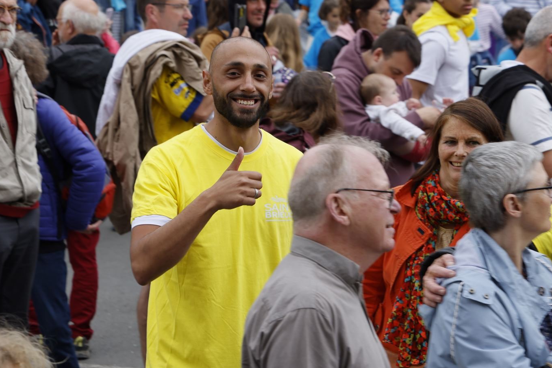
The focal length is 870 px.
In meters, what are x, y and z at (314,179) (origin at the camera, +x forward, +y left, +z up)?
(2.57, -0.11, 0.01)

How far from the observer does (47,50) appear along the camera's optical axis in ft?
24.4

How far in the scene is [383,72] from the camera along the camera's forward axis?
623cm

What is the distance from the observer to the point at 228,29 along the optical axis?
7.10m

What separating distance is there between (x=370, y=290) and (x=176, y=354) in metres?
1.13

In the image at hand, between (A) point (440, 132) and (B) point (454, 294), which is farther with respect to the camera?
(A) point (440, 132)

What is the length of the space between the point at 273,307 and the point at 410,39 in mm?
4102

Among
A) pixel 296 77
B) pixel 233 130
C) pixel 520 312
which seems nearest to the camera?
pixel 520 312

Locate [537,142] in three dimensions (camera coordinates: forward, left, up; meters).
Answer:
(4.45, -1.33, 0.21)

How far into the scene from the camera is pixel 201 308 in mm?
3170

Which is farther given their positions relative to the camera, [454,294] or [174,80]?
[174,80]

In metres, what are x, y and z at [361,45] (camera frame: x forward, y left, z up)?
(6.47, -0.63, 1.03)

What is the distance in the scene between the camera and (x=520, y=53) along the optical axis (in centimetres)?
492

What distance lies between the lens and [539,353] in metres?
2.71

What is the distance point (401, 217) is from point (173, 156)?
115cm

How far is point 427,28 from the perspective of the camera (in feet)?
22.6

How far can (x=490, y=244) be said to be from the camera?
9.31ft

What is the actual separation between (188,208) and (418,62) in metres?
3.70

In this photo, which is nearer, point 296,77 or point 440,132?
point 440,132

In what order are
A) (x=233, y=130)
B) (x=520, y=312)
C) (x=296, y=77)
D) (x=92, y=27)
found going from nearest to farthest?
(x=520, y=312), (x=233, y=130), (x=296, y=77), (x=92, y=27)

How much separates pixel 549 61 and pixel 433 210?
1.59 m

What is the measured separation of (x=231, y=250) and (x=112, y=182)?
2.82 metres

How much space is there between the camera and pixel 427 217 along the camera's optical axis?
3.72 m
